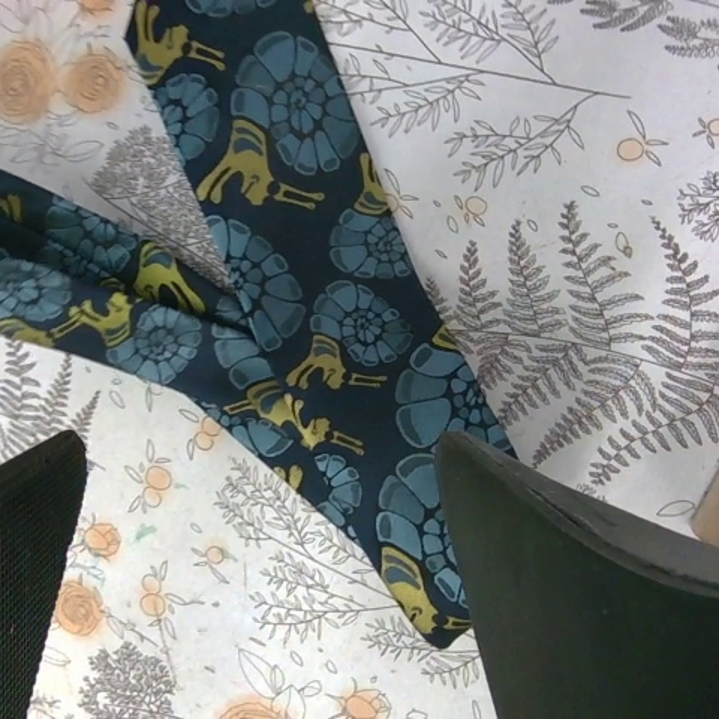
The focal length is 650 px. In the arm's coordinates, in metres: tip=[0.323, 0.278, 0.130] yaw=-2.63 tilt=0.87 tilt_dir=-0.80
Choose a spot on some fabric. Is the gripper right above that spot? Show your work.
Fabric: pixel (327, 340)
Where the gripper would land: (341, 406)
Error right in the image: about -0.007 m
Error up in the image: about 0.024 m
Image right, in the arm's axes = (cos(yaw), sin(yaw)) = (cos(-2.63), sin(-2.63)) = (-0.872, -0.490)
Image up, in the arm's axes = (-sin(yaw), cos(yaw)) = (0.490, -0.872)
Move = error right * image right + error up * image up = -0.007 * (-0.872, -0.490) + 0.024 * (0.490, -0.872) = (0.018, -0.017) m
New position = tip + move = (0.323, 0.278) + (0.018, -0.017) = (0.341, 0.261) m
Length of the move = sqrt(0.018^2 + (-0.017)^2) = 0.025 m
Lined up (within 0.02 m)? 0.025 >= 0.02, so no
